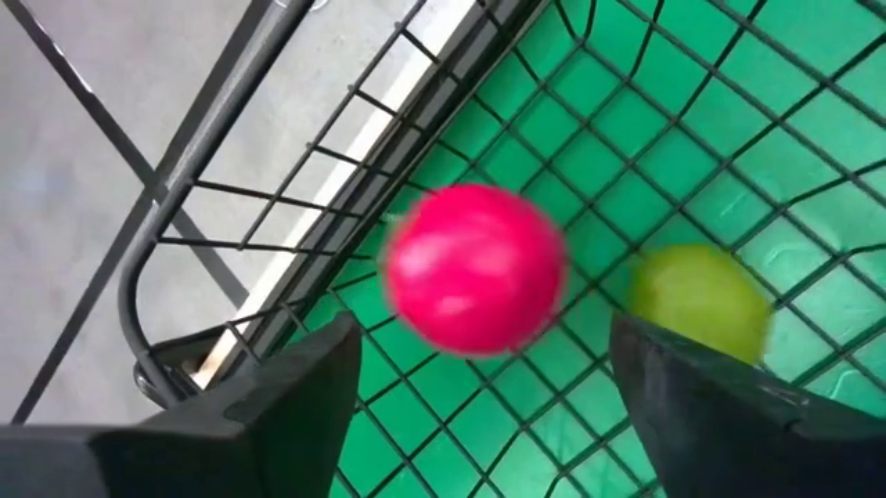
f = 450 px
the small yellow-green round fruit at column 697, row 296 lateral side: Right
camera range to the small yellow-green round fruit at column 697, row 296: 153 mm
